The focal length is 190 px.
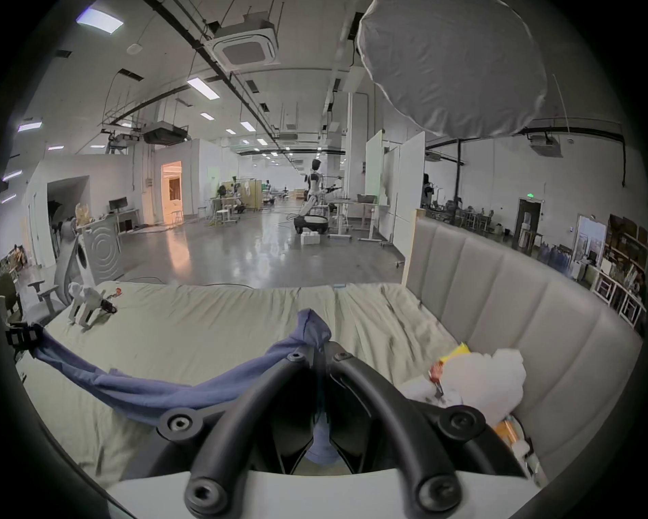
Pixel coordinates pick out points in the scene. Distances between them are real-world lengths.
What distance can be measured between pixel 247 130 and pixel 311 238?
233.68 inches

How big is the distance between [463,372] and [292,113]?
850.5 centimetres

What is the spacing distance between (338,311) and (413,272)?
0.39m

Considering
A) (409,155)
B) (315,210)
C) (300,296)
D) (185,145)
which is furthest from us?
(185,145)

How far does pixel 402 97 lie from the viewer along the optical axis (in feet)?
2.07

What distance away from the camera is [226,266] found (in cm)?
237.6

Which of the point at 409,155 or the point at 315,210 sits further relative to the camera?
the point at 315,210

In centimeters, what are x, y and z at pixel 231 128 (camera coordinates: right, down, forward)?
(-357.0, -506.2, 582.2)

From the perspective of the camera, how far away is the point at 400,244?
2.88 m

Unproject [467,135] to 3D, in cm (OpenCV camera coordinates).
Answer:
(66.8, -58.1, 61.6)

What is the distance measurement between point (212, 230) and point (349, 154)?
4295 millimetres

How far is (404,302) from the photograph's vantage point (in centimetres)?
76.3

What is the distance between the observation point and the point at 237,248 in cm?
309.7

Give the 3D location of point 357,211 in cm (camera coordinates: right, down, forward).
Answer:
(90.4, -131.0, 509.3)

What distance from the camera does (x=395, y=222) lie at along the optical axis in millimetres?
3064

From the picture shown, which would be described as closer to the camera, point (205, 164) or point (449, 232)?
point (449, 232)

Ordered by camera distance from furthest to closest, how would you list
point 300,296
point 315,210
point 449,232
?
point 315,210
point 300,296
point 449,232

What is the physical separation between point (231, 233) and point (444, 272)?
14.262 feet

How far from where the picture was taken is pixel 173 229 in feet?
15.19

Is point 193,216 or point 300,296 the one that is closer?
point 300,296

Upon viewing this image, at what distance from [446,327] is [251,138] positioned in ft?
27.02

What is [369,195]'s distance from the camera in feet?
11.18

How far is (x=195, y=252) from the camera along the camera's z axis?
2.88 metres
